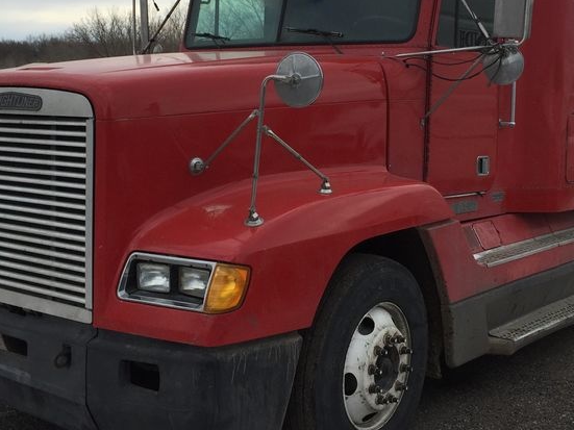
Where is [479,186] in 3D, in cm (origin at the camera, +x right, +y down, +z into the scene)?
(113, -16, 466)

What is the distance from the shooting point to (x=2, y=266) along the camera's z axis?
131 inches

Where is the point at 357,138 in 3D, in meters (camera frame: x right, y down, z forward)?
(0.34, -0.36, 3.78)

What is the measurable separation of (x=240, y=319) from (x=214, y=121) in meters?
0.86

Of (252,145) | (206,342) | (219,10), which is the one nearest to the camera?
(206,342)

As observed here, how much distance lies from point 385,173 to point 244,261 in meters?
1.29

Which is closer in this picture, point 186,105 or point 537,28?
point 186,105

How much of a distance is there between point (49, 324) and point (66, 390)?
26 cm

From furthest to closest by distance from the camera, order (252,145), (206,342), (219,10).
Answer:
(219,10), (252,145), (206,342)

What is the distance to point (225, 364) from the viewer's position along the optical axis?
9.14ft

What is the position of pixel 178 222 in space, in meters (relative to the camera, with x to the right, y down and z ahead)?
(-0.40, 0.03, 3.04)

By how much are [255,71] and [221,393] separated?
4.57 ft

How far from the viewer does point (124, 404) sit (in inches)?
114

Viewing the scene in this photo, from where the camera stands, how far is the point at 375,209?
3.33 meters

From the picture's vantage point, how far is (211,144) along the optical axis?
3.24 m

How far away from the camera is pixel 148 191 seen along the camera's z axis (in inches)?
120

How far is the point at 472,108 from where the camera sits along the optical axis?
4.50 m

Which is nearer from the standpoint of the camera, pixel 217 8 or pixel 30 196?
pixel 30 196

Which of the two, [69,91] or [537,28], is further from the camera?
[537,28]

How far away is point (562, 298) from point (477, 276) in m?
1.21

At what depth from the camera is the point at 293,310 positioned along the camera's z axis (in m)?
2.99

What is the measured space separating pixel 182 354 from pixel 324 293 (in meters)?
0.66

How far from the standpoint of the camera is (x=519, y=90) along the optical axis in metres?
4.91
